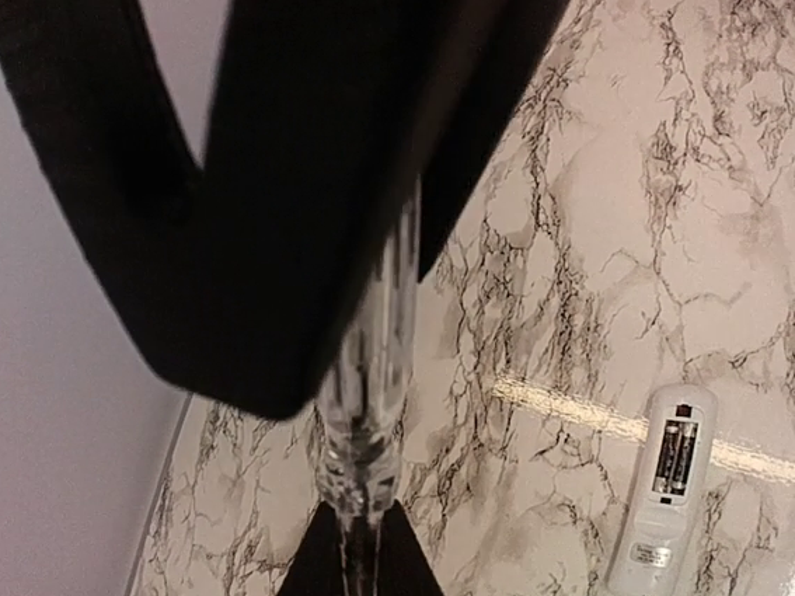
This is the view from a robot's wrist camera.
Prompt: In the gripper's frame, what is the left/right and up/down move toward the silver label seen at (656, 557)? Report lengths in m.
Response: Move 0.18 metres to the right and 0.15 metres down.

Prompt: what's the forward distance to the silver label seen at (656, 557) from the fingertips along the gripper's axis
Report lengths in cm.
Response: It's 6 centimetres.

